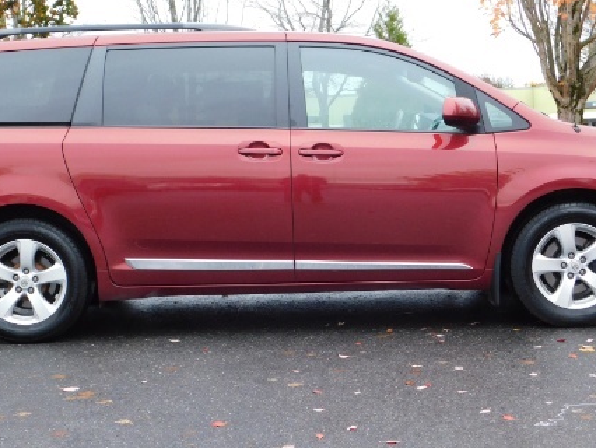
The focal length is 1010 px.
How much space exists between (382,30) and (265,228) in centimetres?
3742

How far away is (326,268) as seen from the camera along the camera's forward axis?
5.94 meters

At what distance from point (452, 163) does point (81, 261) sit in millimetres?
2236

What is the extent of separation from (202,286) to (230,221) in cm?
43

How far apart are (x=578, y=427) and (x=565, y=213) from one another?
2.05 m

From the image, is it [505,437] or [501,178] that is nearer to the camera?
[505,437]

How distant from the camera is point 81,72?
238 inches

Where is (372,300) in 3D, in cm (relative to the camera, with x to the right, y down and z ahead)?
(54, 55, 733)

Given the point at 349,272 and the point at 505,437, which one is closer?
the point at 505,437

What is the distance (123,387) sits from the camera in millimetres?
5001

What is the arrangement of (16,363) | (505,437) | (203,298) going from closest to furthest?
(505,437)
(16,363)
(203,298)

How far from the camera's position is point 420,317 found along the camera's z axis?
21.8 feet

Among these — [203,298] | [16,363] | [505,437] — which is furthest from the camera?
[203,298]

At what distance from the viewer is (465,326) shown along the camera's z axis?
248 inches

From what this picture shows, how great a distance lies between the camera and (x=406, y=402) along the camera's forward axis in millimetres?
4617

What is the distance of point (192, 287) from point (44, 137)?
124 cm

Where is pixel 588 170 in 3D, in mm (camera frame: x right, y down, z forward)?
(1700, -316, 5962)

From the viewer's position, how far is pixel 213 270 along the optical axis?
19.5 ft

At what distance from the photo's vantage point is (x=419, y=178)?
5.87 metres

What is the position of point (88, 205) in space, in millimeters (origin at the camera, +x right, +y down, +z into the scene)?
(-1214, -110, 5874)

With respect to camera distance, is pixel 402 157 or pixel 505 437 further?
pixel 402 157

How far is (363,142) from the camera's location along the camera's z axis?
5.91 metres

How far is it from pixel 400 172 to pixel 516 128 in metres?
0.78
